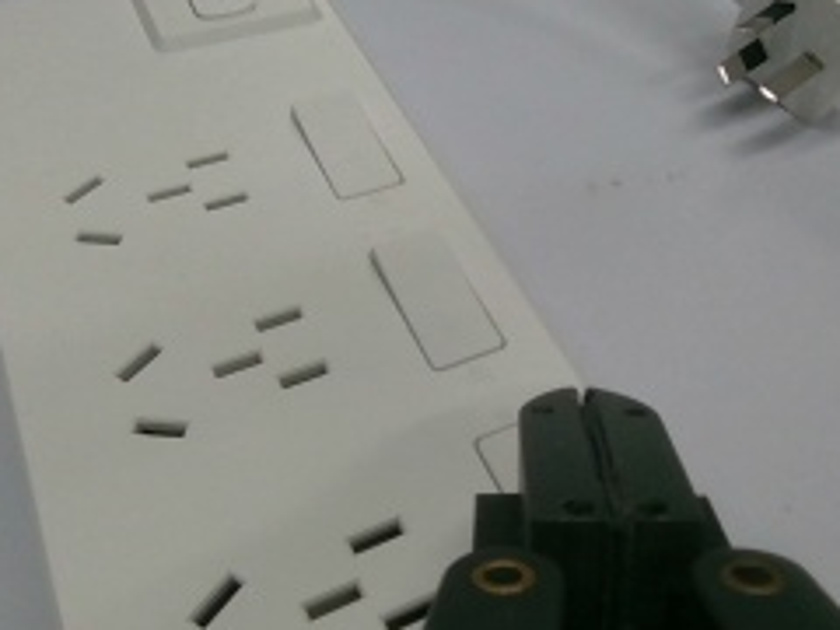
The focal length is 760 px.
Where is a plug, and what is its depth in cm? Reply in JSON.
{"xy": [810, 36], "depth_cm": 19.1}
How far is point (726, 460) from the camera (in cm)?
15.1
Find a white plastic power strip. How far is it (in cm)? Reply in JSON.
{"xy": [278, 351], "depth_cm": 12.6}
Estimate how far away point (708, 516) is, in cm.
8.5
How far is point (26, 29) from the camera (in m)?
0.166
